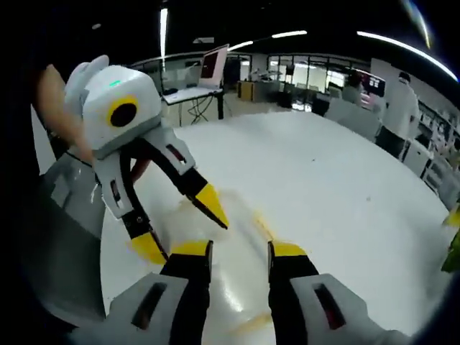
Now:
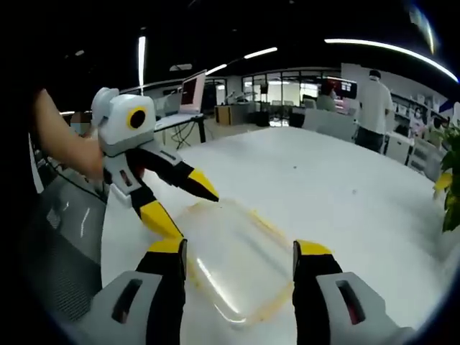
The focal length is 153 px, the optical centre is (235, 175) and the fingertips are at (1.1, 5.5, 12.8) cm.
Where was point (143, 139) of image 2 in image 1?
[142, 128]
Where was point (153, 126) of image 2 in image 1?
[153, 109]
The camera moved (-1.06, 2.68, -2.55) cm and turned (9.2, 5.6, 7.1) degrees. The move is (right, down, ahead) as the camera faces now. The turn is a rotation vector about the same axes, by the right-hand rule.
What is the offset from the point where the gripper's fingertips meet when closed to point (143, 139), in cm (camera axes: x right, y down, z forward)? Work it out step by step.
In image 1: (142, 128)
Lens distortion: too large to triangulate
Depth by eye ~ 17.5 cm
Right of the camera ~ -12.4 cm
Down from the camera ~ -4.9 cm
From the fingertips = (right, down, depth) - fingertips = (-12.4, -4.9, 17.5) - (1.1, 5.5, 12.8) = (-13.5, -10.4, 4.7) cm
Between the fingers? no
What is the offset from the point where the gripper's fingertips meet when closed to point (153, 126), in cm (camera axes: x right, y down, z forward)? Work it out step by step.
In image 1: (153, 109)
Lens distortion: too large to triangulate
Depth by eye ~ 17.7 cm
Right of the camera ~ -11.0 cm
Down from the camera ~ -6.7 cm
From the fingertips = (right, down, depth) - fingertips = (-11.0, -6.7, 17.7) - (1.1, 5.5, 12.8) = (-12.1, -12.2, 4.9) cm
Between the fingers? no
